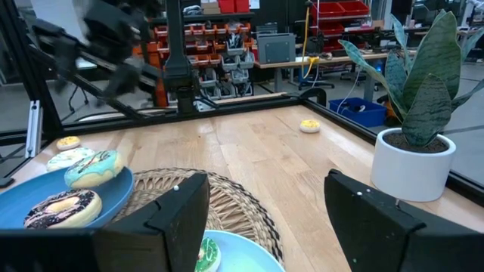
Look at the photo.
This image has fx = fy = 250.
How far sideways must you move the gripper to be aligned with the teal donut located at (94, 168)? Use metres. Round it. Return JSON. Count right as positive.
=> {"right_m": -0.23}
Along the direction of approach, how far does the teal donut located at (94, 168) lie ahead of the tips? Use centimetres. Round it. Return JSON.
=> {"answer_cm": 22}
